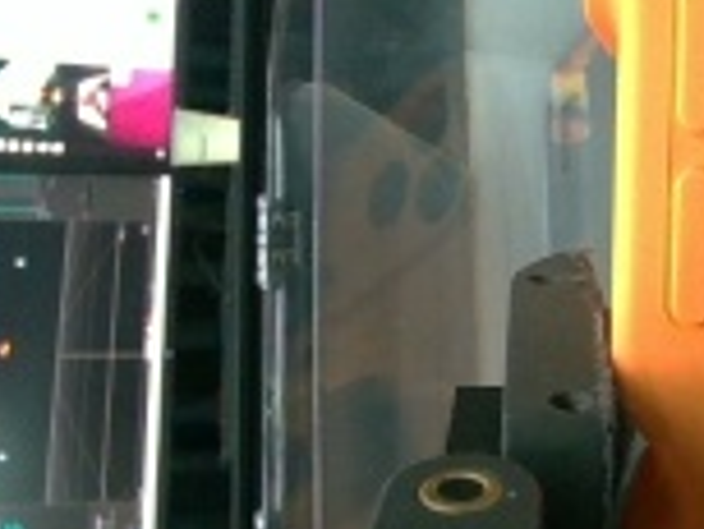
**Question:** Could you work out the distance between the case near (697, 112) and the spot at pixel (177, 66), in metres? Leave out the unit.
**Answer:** 1.81

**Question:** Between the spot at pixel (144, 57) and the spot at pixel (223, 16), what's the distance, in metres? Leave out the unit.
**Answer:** 0.15

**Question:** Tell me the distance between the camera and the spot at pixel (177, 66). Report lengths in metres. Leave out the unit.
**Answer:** 1.83

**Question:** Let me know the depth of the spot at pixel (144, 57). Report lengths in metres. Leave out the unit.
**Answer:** 1.82

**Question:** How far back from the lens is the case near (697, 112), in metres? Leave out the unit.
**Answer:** 0.08

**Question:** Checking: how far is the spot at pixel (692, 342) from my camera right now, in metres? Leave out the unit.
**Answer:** 0.08

